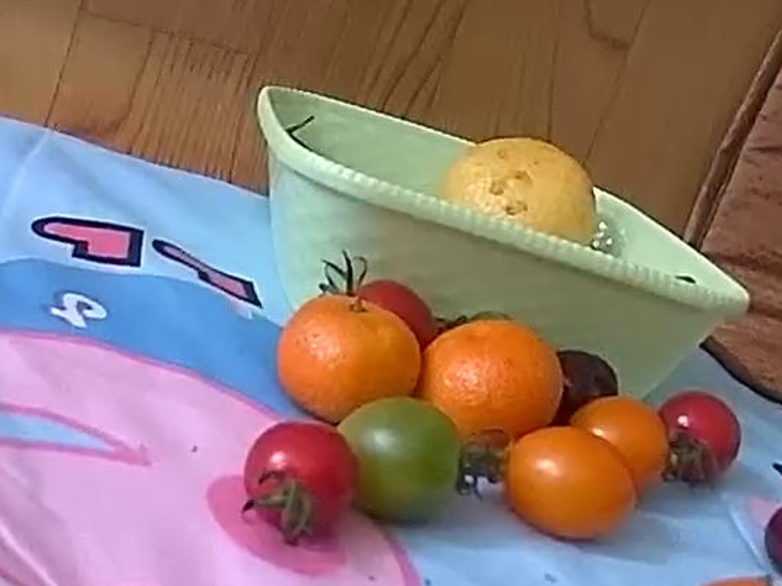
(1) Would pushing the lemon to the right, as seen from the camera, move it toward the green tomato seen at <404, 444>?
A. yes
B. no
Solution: B.
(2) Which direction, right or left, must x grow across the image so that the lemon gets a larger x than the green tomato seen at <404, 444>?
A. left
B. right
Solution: B.
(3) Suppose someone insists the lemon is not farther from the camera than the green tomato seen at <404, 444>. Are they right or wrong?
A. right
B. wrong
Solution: B.
